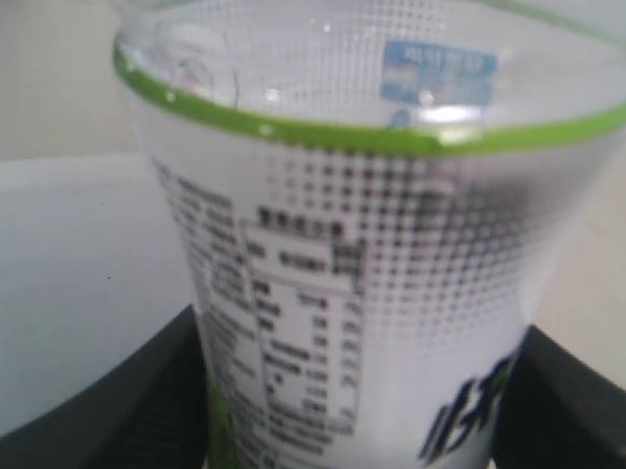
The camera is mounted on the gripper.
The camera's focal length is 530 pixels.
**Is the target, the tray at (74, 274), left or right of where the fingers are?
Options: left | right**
left

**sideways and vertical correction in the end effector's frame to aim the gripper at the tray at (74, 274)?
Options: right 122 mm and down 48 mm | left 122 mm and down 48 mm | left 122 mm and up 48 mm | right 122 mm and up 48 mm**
left 122 mm and down 48 mm

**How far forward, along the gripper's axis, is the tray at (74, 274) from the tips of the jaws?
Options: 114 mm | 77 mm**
114 mm

